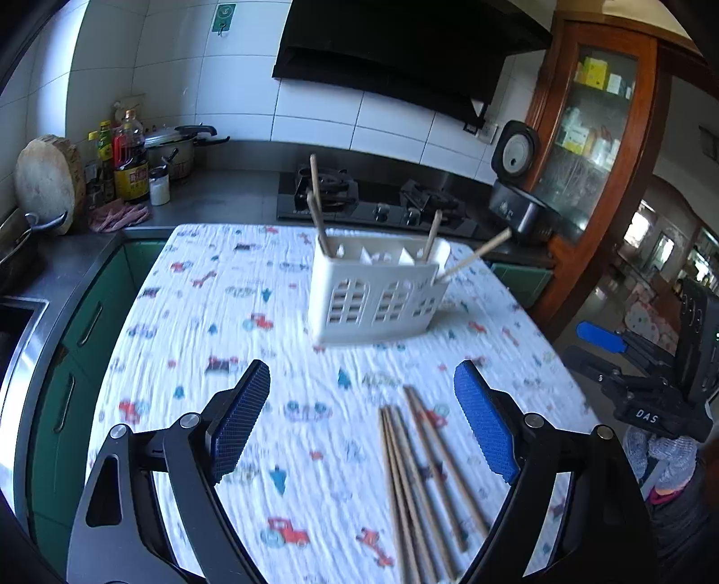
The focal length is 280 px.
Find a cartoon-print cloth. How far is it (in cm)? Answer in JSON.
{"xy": [220, 301], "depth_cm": 39.7}
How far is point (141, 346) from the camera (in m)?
0.290
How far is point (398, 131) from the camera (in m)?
1.030
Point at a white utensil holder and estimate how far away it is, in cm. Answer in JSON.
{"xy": [375, 293], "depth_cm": 33.9}
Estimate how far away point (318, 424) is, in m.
0.287
